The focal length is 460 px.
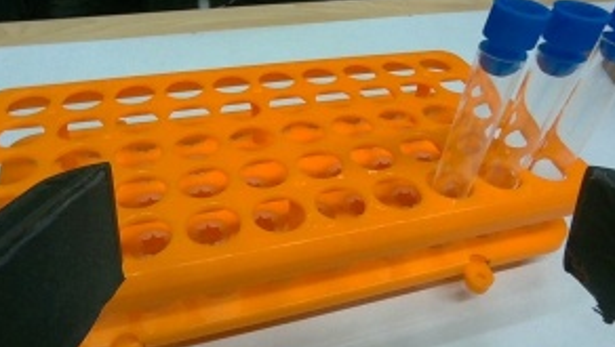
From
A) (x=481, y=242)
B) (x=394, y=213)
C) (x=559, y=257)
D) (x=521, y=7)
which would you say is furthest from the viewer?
(x=559, y=257)

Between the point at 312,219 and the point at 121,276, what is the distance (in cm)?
8.0

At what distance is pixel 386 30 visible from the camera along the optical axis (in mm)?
399

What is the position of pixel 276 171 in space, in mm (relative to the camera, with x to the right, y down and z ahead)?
(-12, -1, 179)

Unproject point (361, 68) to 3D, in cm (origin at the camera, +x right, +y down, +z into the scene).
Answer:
(2.9, -5.7, 24.6)

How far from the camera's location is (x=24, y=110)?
0.665 feet

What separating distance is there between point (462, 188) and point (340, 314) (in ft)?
0.227

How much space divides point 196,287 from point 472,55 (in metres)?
0.313

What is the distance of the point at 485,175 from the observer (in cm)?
18.0

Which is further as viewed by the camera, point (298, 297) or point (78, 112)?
point (78, 112)

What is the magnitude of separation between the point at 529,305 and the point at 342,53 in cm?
23.2

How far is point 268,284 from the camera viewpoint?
16.1cm

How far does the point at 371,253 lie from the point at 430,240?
0.91 inches

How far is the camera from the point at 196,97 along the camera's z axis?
8.34 inches

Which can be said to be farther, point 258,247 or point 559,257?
point 559,257

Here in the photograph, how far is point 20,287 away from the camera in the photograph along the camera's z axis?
0.197 ft

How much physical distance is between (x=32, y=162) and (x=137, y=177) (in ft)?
0.140

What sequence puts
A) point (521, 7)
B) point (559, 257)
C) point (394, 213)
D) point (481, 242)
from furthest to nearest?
point (559, 257), point (481, 242), point (394, 213), point (521, 7)

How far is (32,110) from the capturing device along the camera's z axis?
203 millimetres

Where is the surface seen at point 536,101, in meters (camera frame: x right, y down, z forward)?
(0.078, -0.025, 0.157)

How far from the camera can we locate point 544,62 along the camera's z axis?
0.147 meters

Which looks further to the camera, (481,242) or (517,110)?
(481,242)

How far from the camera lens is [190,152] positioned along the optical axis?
0.602 feet
